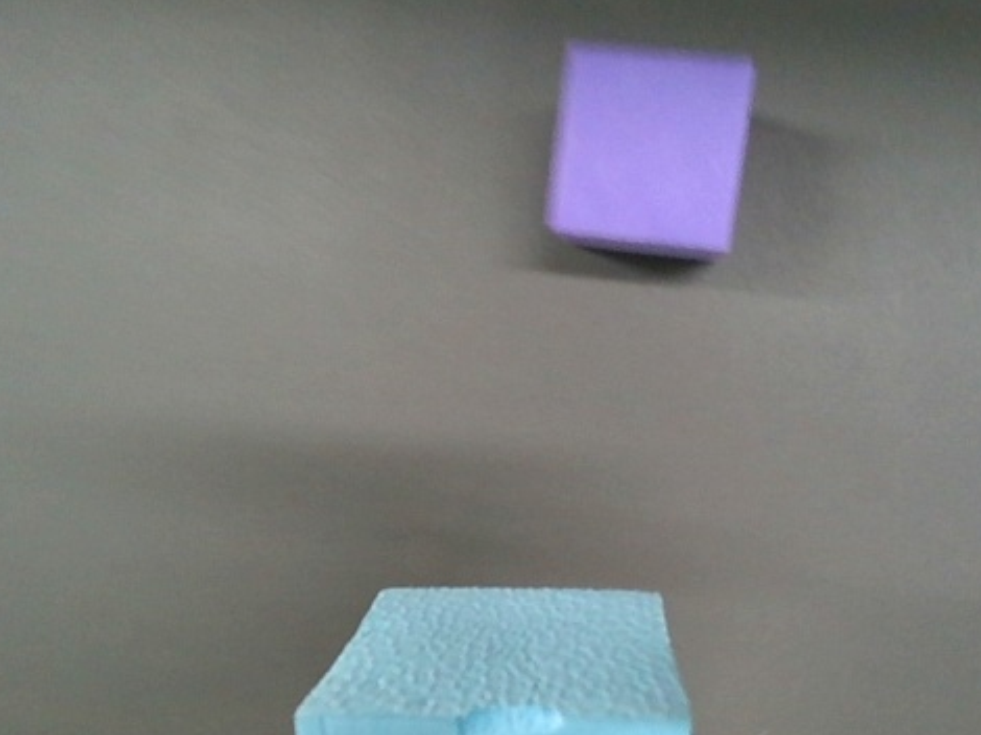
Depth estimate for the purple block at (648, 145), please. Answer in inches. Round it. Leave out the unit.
11

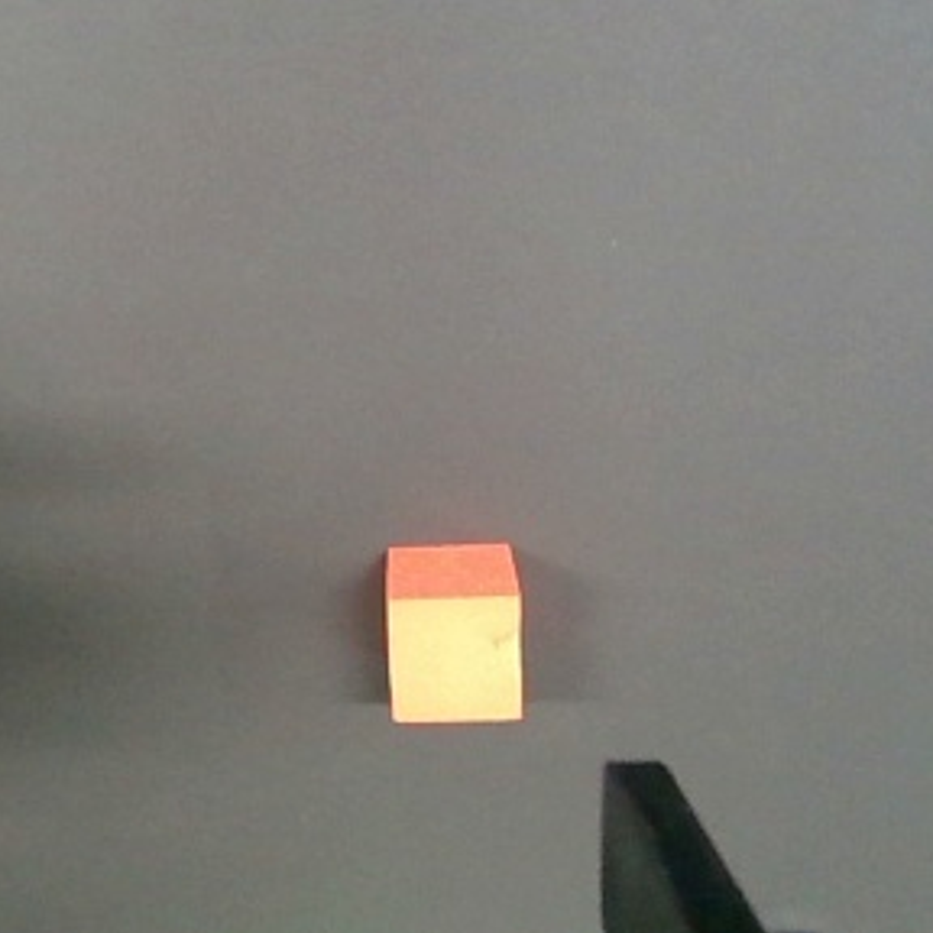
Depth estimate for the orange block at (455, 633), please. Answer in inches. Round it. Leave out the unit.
22

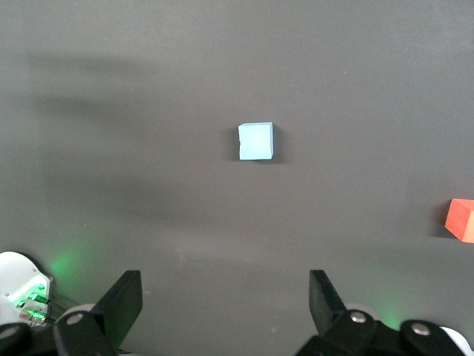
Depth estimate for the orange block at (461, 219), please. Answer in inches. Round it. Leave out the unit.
21

